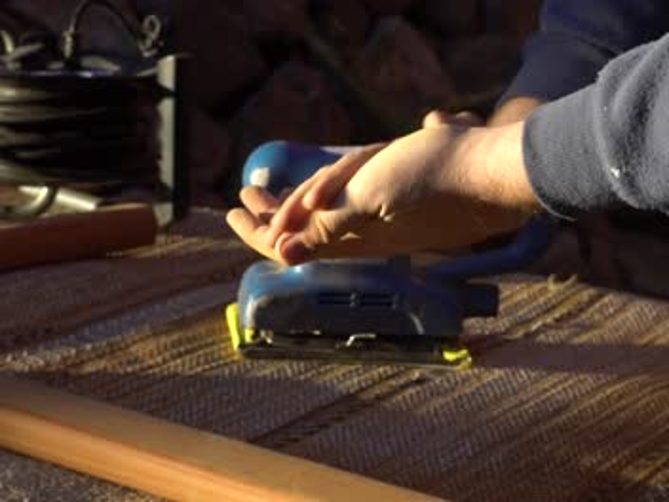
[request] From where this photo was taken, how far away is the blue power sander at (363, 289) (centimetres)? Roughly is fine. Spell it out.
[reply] One hundred seventy-three centimetres.
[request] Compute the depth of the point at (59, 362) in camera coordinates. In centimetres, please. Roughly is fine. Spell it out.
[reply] One hundred sixty-four centimetres.
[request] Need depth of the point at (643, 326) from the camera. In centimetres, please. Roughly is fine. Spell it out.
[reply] One hundred eighty-six centimetres.
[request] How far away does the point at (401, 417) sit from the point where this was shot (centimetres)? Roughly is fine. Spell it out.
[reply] One hundred fifty-eight centimetres.
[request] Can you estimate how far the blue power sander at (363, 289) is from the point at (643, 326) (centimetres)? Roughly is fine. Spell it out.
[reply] Twenty-five centimetres.
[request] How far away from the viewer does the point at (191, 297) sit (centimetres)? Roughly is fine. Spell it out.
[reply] One hundred eighty-five centimetres.
